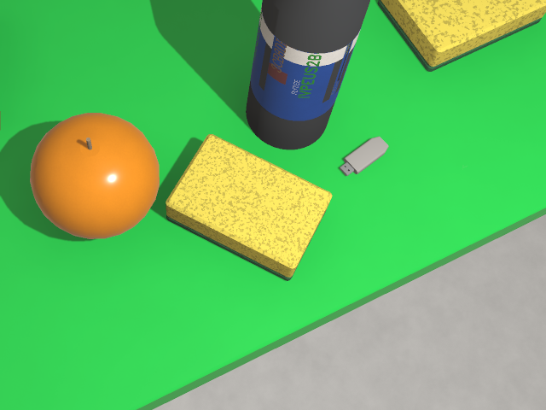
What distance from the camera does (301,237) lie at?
482 mm

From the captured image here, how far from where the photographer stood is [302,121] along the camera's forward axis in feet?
1.65

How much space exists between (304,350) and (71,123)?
1015 millimetres

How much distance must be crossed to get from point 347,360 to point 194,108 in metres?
0.95

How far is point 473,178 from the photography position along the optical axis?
546 millimetres

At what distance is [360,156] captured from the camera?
1.760 ft

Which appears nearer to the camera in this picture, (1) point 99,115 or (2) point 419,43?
(1) point 99,115

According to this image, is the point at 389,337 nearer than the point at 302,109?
No

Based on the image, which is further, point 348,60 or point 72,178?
point 348,60

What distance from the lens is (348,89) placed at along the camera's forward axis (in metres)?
0.56

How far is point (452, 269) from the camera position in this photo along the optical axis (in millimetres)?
1502

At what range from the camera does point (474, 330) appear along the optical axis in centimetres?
145.4

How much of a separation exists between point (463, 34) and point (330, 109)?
0.13 meters

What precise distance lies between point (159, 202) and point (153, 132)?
0.177ft

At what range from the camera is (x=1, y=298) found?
472 mm

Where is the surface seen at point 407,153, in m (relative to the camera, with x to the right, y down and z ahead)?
(0.097, -0.037, 0.548)

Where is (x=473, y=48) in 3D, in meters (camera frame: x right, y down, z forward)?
(0.154, -0.120, 0.584)
